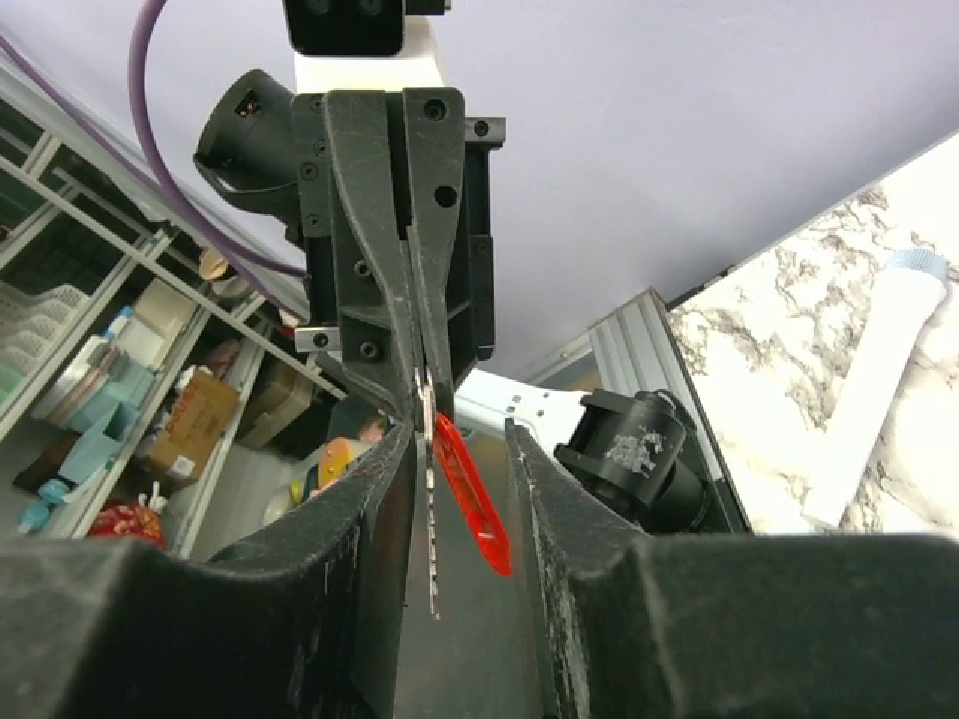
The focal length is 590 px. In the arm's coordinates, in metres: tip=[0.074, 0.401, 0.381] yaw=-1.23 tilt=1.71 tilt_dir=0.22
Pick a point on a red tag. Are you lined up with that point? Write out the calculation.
Red tag: pixel (487, 531)
Going straight down, the gripper lands at: (469, 448)
Gap right in the picture ~ -0.012 m (measured parallel to the ground, though from here the point appears right of the landing spot)
Gap up in the picture ~ -0.007 m
Picture right, in the arm's axes = (cos(yaw), sin(yaw)) = (cos(-1.23), sin(-1.23)) = (0.334, -0.942)
Picture up, in the arm's axes = (-sin(yaw), cos(yaw)) = (0.942, 0.334)
Move = gap right * picture right + gap up * picture up = -0.012 * (0.334, -0.942) + (-0.007) * (0.942, 0.334) = (-0.011, 0.009) m
Goal = tip + move = (0.074, 0.401) + (-0.011, 0.009) = (0.063, 0.410) m
Length of the move = sqrt((-0.011)**2 + 0.009**2) = 0.014 m
Lined up (within 0.02 m)? 0.014 < 0.02, so yes
